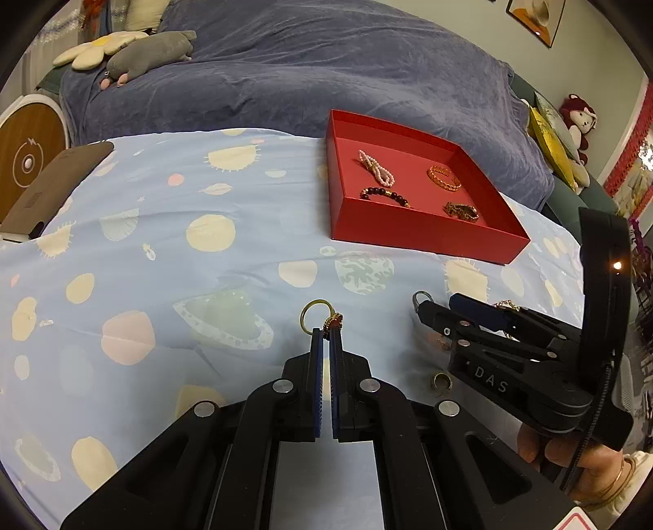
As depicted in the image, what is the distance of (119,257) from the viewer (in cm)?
16.5

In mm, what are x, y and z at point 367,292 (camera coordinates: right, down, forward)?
(31, 15, 200)

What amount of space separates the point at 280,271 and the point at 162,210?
0.140 metres

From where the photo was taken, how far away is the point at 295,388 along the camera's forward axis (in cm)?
7.8

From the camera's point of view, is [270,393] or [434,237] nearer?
[270,393]

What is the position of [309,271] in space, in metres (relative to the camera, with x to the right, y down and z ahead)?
(-0.015, -0.002, 0.196)

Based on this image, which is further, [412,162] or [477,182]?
[412,162]

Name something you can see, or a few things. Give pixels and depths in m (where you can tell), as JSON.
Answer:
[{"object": "table", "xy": [163, 253], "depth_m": 0.178}, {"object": "gold hoop earring", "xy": [316, 316]}, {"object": "red tray", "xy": [424, 232], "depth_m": 0.223}]

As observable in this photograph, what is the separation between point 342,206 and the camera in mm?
198

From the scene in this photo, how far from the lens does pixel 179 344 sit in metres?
0.141

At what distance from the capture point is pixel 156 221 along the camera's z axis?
0.638ft

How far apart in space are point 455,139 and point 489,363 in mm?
899

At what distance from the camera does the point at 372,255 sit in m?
0.220

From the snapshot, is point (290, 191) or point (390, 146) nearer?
point (290, 191)

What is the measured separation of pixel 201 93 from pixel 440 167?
72.2 centimetres

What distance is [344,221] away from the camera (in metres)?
0.211

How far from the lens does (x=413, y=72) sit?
0.835m

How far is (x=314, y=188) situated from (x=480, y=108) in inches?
48.29
